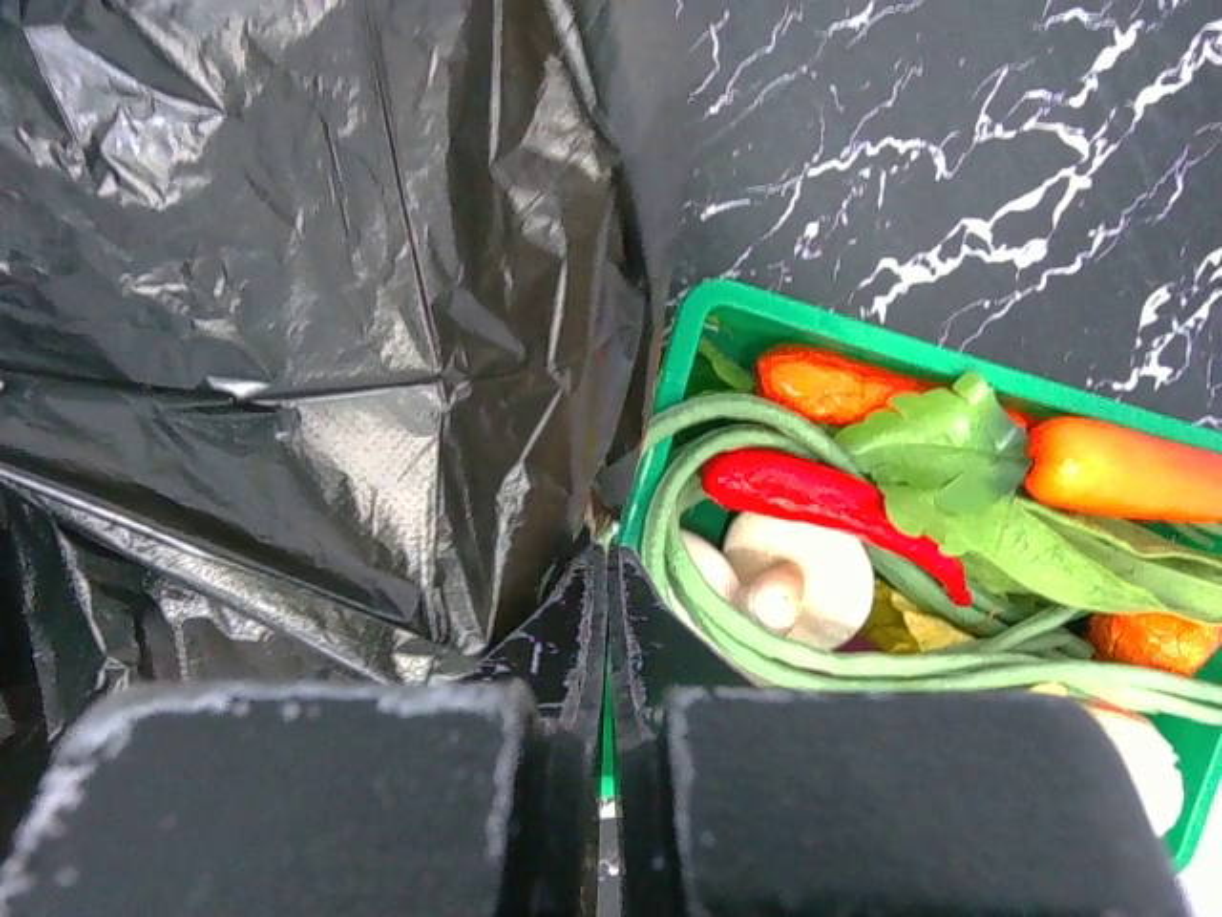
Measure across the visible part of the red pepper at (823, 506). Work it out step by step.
True size ~ 13.2 cm
Edges: (712, 460), (959, 562)
Size in pixels = sqrt((959 - 712)**2 + (562 - 460)**2) = 267 px
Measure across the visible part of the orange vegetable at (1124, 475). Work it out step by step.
True size ~ 4.2 cm
Edges: (1120, 515), (1130, 430)
Size in pixels = sqrt((1130 - 1120)**2 + (515 - 430)**2) = 86 px
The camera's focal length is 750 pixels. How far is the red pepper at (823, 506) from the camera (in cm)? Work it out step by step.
Distance from the camera = focal length * true size / size in pixels = 750 * 13.2 / 267 = 37.1 cm
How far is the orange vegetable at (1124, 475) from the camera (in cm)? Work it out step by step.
Distance from the camera = focal length * true size / size in pixels = 750 * 4.2 / 86 = 36.6 cm
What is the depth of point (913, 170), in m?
0.398
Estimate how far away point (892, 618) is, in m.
0.401
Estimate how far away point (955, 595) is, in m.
0.379
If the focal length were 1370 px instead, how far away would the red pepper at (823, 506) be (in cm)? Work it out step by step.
Distance from the camera = focal length * true size / size in pixels = 1370 * 13.2 / 267 = 67.7 cm
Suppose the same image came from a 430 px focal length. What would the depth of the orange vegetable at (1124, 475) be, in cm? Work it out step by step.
Distance from the camera = focal length * true size / size in pixels = 430 * 4.2 / 86 = 21.0 cm
